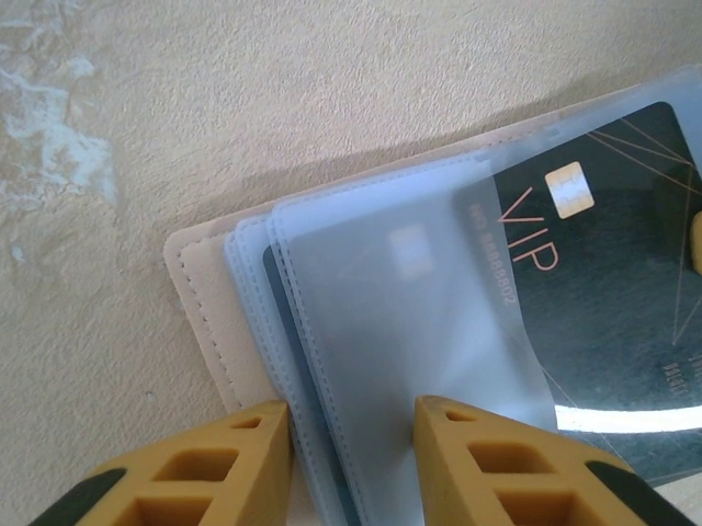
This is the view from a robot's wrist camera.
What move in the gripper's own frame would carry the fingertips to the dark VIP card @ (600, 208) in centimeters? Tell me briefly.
5.7cm right, 4.0cm up and 2.3cm forward from the fingertips.
